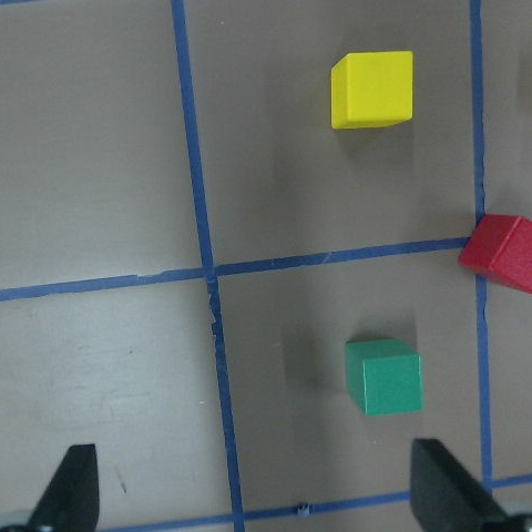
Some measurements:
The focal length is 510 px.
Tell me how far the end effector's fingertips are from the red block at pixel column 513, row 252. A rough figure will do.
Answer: 34 cm.
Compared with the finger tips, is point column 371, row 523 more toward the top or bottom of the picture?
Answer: Bottom.
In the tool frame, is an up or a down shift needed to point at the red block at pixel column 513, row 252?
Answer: Up.
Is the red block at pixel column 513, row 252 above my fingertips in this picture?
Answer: Yes.
